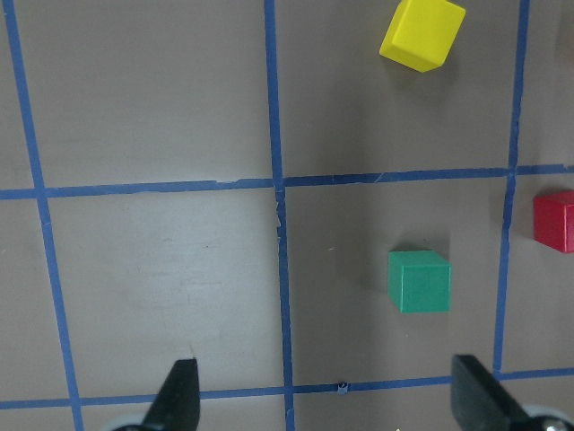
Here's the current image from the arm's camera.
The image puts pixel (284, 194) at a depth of 0.428 m.
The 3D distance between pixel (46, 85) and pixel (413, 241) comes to 0.398 m.
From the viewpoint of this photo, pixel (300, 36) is 0.397 m away.
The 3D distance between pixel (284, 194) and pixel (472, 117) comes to 0.204 m.
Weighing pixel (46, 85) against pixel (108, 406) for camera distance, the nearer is pixel (46, 85).
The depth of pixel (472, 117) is 0.419 m.
